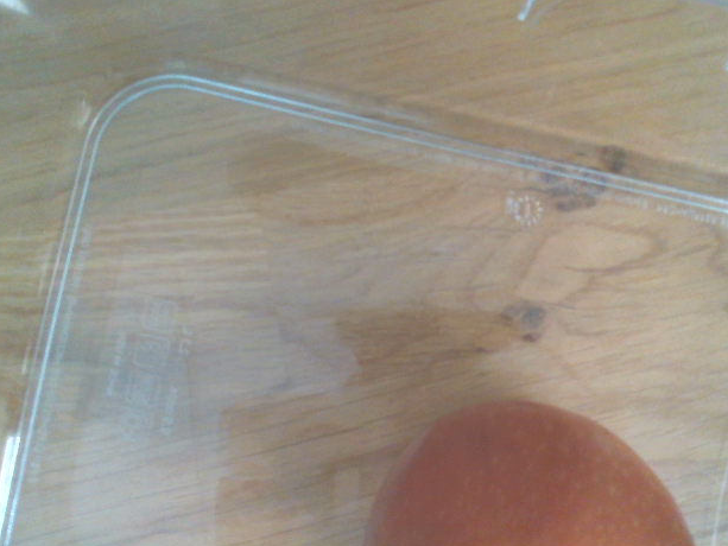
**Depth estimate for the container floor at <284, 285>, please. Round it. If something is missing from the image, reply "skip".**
20 cm.

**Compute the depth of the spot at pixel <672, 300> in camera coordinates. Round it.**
21 cm.

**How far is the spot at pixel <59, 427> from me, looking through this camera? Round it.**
19 cm.

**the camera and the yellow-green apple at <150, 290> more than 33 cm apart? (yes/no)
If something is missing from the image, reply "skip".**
skip

